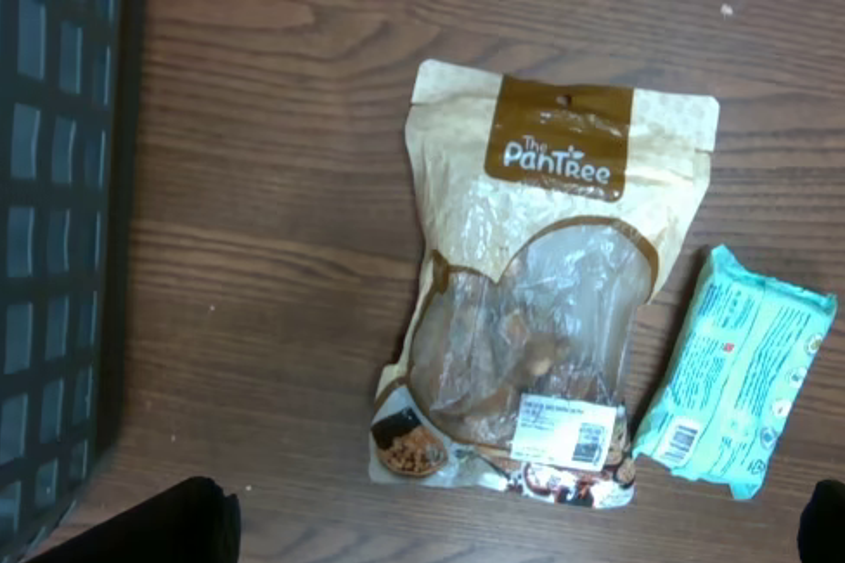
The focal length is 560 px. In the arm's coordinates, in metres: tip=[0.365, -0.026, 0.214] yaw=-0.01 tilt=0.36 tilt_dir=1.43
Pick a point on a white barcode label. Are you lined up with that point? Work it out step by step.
White barcode label: pixel (565, 427)
Going straight down, the gripper lands at: (484, 342)
Error right in the image: about 0.041 m
Error up in the image: about -0.044 m
Image right, in the arm's axes = (cos(yaw), sin(yaw)) = (cos(-0.01), sin(-0.01)) = (1.000, -0.010)
Image up, in the arm's axes = (-sin(yaw), cos(yaw)) = (0.010, 1.000)
Move = error right * image right + error up * image up = 0.041 * (1.000, -0.010) + (-0.044) * (0.010, 1.000) = (0.041, -0.044) m
New position = tip + move = (0.365, -0.026) + (0.041, -0.044) = (0.406, -0.070) m
Length of the move = sqrt(0.041^2 + (-0.044)^2) = 0.060 m
Lined up (within 0.02 m)? 0.060 >= 0.02, so no
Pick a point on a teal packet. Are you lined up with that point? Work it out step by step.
Teal packet: pixel (759, 321)
Going straight down, the gripper lands at: (484, 342)
Error right in the image: about 0.144 m
Error up in the image: about 0.010 m
Image right, in the arm's axes = (cos(yaw), sin(yaw)) = (cos(-0.01), sin(-0.01)) = (1.000, -0.010)
Image up, in the arm's axes = (-sin(yaw), cos(yaw)) = (0.010, 1.000)
Move = error right * image right + error up * image up = 0.144 * (1.000, -0.010) + 0.010 * (0.010, 1.000) = (0.144, 0.009) m
New position = tip + move = (0.365, -0.026) + (0.144, 0.009) = (0.509, -0.017) m
Length of the move = sqrt(0.144^2 + 0.009^2) = 0.144 m
Lined up (within 0.02 m)? 0.144 >= 0.02, so no
